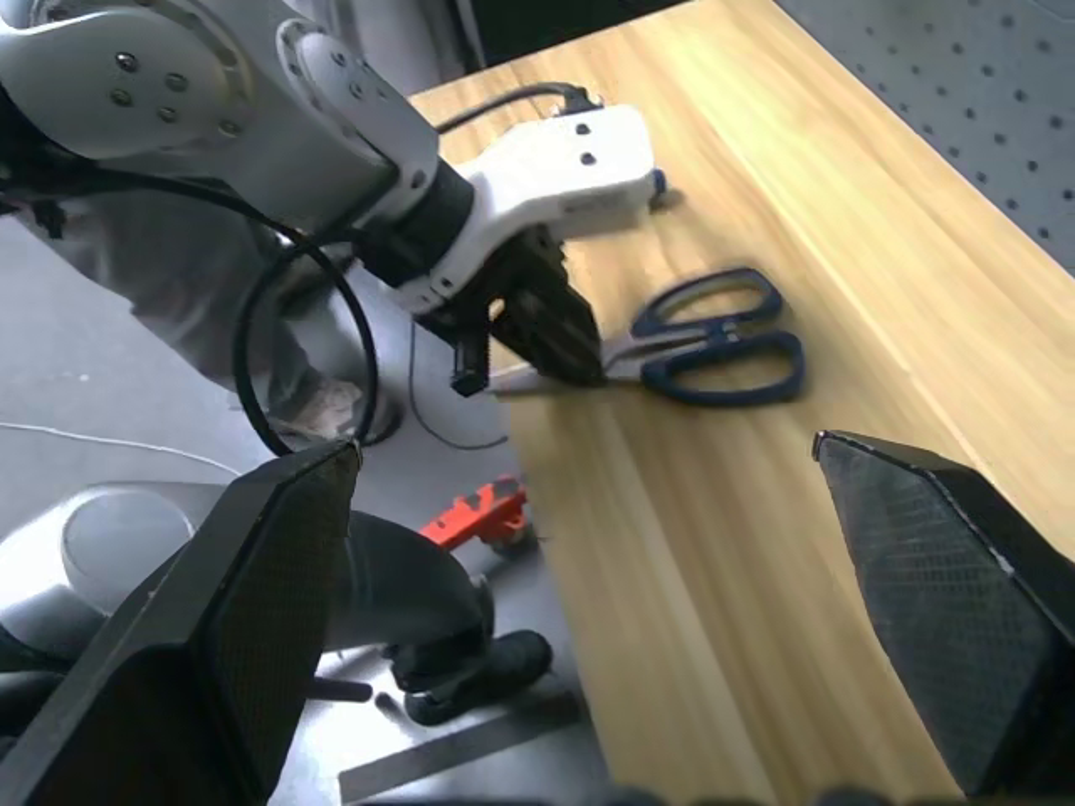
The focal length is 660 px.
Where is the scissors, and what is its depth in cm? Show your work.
Position in the image: (659, 348)
Edge pixels: (601, 360), (780, 330)
Apparent span = √((780 - 601)² + (360 - 330)²) = 181 px
True span ≈ 9.4 cm
Depth = focal length × true span / apparent span = 660 × 9.4 / 181 = 34.3 cm
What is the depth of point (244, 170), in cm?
22.6
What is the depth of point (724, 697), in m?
0.26
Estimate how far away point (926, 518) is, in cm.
7.6
